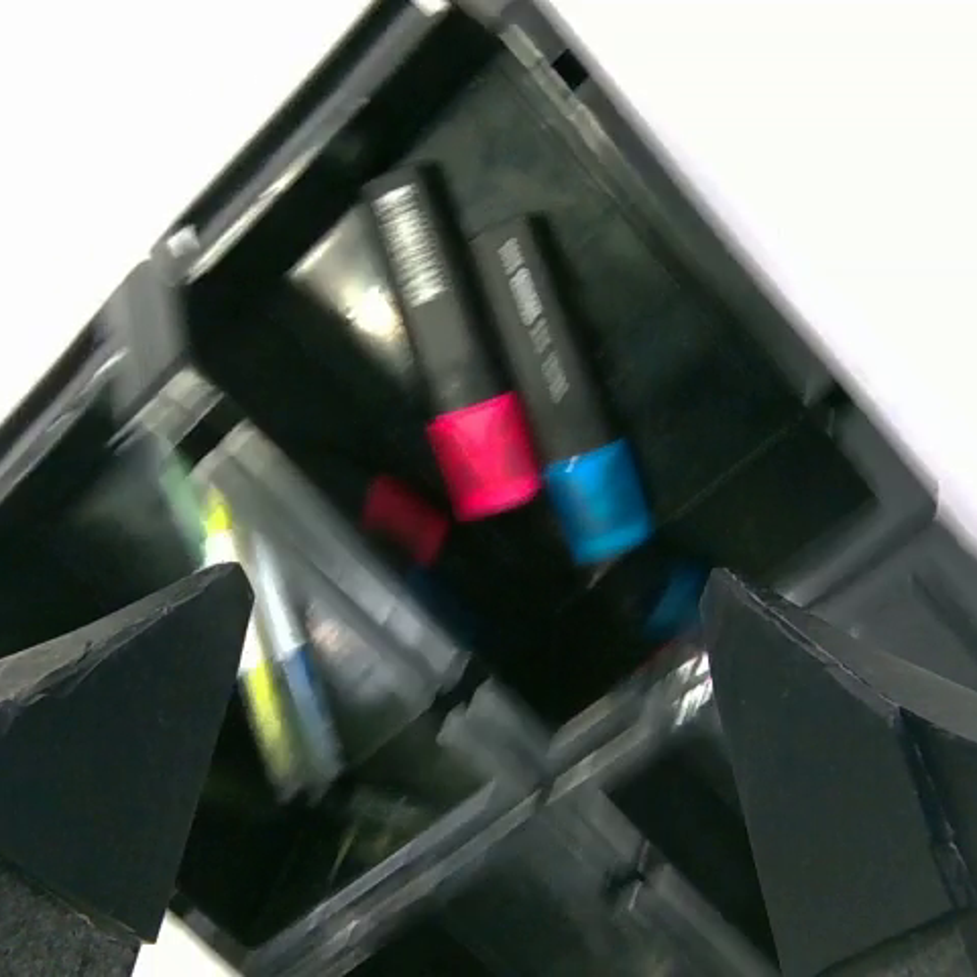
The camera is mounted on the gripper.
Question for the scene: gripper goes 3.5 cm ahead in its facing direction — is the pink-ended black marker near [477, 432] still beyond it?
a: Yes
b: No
a
